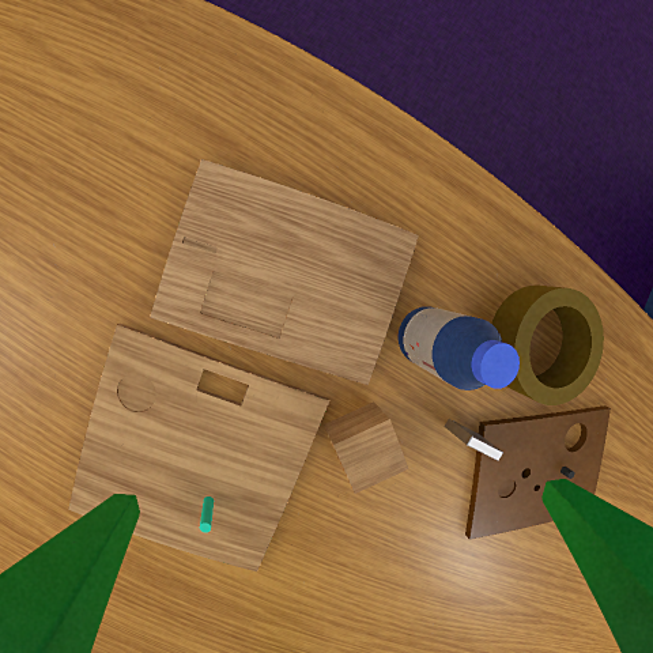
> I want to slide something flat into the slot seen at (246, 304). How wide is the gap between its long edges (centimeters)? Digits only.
3.7
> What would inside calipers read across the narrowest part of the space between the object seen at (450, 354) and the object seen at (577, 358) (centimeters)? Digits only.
3.9
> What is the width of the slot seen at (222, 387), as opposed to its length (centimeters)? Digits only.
2.0
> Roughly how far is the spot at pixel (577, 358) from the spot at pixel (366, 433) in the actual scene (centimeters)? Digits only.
22.8
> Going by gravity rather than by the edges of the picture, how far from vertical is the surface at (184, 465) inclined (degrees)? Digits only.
90
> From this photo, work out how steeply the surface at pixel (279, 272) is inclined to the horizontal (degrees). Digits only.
0
